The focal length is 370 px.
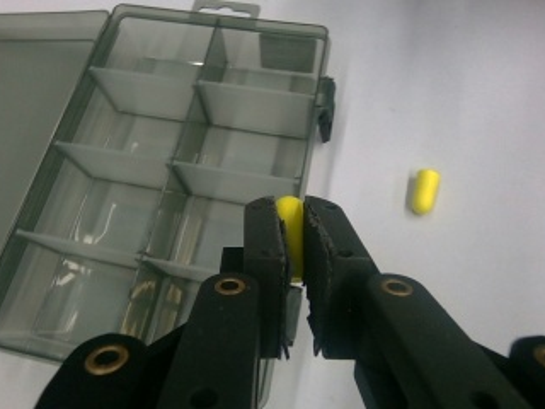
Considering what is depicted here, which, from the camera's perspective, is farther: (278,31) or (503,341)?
(278,31)

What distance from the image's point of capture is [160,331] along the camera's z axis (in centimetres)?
19.0

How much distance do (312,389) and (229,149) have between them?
142mm

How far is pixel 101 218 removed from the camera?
0.213 metres

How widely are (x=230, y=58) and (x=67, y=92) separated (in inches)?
4.41

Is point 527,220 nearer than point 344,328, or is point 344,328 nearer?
point 344,328

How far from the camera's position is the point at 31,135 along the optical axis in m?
0.230

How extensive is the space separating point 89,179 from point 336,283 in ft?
0.640

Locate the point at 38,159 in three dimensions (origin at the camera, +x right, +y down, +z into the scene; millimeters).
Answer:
(-147, -28, 224)

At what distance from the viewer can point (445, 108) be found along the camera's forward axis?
0.238 m

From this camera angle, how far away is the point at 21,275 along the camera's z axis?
174mm

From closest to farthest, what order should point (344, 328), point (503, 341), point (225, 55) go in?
point (344, 328) < point (503, 341) < point (225, 55)

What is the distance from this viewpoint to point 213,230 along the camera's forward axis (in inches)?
8.27

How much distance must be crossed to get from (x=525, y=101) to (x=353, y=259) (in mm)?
234

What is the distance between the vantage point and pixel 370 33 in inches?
10.24

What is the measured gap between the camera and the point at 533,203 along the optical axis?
0.710ft

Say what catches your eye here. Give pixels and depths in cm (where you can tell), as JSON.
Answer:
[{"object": "box", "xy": [246, 111], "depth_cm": 21.3}, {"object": "small yellow earplug", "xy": [288, 232]}]

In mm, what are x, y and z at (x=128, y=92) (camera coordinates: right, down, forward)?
(-86, -66, 216)
